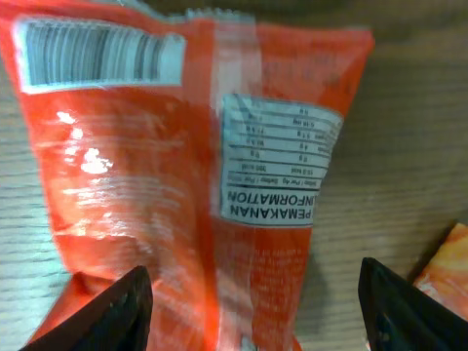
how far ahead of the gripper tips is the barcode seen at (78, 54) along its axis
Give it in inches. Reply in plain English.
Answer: The approach depth from the fingertips to the barcode seen at (78, 54) is about 0.8 inches.
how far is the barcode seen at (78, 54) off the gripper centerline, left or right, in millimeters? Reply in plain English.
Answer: Seen from the wrist camera, the barcode seen at (78, 54) is offset from the fingertips by 47 millimeters to the left.
